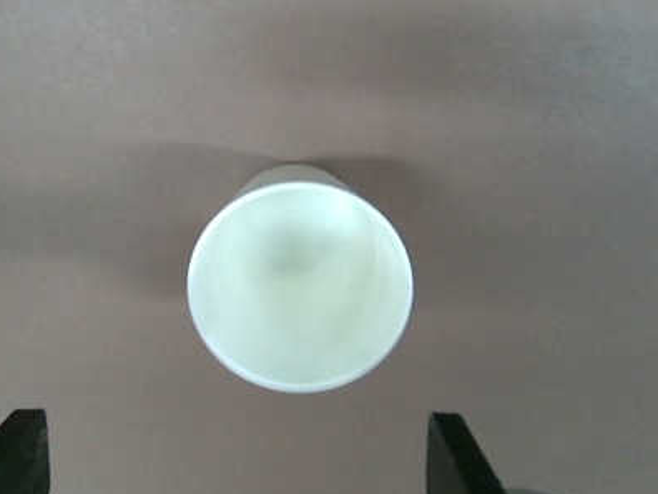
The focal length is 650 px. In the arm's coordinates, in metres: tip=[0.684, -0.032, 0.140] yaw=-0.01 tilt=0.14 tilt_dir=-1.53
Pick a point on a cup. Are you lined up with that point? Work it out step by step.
Cup: at (299, 271)
Spot straight below the gripper: (253, 266)
Error right in the image ≈ 0.021 m
Error up in the image ≈ -0.003 m
Image right, in the arm's axes = (cos(yaw), sin(yaw)) = (cos(-0.01), sin(-0.01)) = (1.000, -0.010)
Image up, in the arm's axes = (-sin(yaw), cos(yaw)) = (0.010, 1.000)
Move = error right × image right + error up × image up = 0.021 × (1.000, -0.010) + (-0.003) × (0.010, 1.000) = (0.021, -0.003) m
Target = tip + move = (0.684, -0.032) + (0.021, -0.003) = (0.705, -0.035) m
Distance to move = √(0.021² + (-0.003)²) = 0.021 m
Lined up (within 0.02 m)? 0.021 ≥ 0.02, so no
